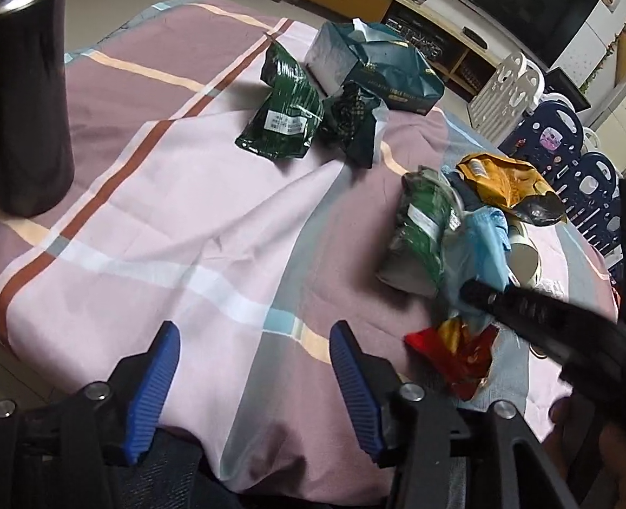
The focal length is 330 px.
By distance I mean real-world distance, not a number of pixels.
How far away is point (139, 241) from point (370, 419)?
166mm

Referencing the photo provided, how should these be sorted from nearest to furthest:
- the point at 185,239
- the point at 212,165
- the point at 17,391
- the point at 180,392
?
the point at 180,392 → the point at 185,239 → the point at 212,165 → the point at 17,391

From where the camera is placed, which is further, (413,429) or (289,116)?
(289,116)

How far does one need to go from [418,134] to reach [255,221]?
0.27m

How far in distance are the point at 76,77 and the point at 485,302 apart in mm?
385

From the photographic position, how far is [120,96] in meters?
0.23

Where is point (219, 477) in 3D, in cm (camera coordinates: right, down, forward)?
(-4.4, 11.9, 14.2)

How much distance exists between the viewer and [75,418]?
5.4 centimetres

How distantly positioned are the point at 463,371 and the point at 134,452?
212 millimetres

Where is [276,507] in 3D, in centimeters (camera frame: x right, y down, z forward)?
(-1.4, 15.1, 15.6)

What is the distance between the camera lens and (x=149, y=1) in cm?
129.9

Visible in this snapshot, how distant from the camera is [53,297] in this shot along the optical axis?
13.8 cm

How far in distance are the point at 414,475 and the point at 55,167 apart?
8.61 inches

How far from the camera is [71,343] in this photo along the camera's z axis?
13.0 centimetres

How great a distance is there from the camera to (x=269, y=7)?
166.2 cm

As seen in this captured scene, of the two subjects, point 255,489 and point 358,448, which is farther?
point 358,448

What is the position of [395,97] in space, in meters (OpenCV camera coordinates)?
(0.104, -0.181, 0.353)

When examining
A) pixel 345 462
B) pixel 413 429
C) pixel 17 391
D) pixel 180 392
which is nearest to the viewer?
pixel 413 429

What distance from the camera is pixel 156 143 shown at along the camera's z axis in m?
0.21

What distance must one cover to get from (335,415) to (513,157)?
67.57 inches

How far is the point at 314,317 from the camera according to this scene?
20.6 cm

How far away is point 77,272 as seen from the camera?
0.15 m

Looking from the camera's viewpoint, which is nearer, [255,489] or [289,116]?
[255,489]
